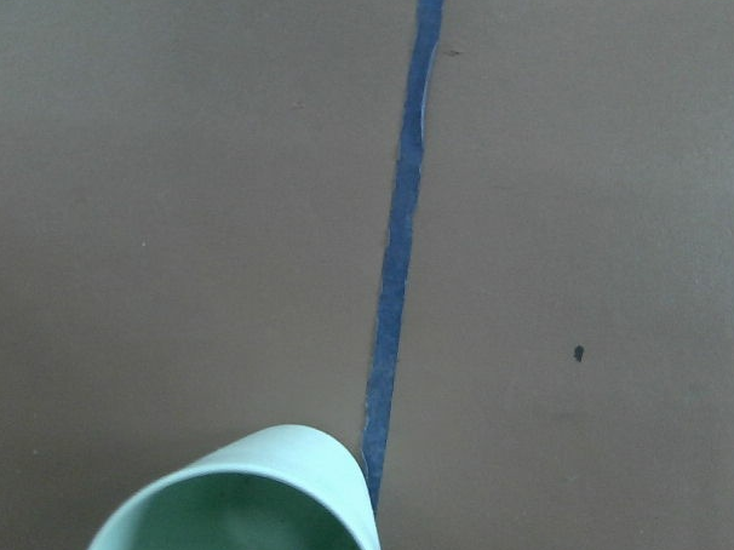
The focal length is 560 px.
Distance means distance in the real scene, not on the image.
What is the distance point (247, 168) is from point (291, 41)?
53 mm

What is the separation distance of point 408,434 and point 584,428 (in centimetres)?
6.6

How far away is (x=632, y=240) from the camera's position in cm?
21.2

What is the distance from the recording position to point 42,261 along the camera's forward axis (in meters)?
0.22

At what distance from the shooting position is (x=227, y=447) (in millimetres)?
202

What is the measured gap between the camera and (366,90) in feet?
0.71

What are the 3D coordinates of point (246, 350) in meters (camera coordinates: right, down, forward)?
(-0.047, 0.029, 0.217)

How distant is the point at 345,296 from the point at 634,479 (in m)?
0.13

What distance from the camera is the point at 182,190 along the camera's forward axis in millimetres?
220

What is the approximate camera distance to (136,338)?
0.717 feet

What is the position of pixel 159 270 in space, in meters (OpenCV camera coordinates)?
(-0.081, -0.002, 0.219)

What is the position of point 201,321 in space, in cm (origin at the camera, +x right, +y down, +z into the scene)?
(-6.4, 1.8, 21.8)

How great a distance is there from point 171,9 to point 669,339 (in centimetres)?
23.2

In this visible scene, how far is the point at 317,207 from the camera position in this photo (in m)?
0.22

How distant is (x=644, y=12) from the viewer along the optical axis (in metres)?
0.21

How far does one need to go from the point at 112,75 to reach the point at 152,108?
0.070ft

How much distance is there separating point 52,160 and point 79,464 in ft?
0.40

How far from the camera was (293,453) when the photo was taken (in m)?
0.19
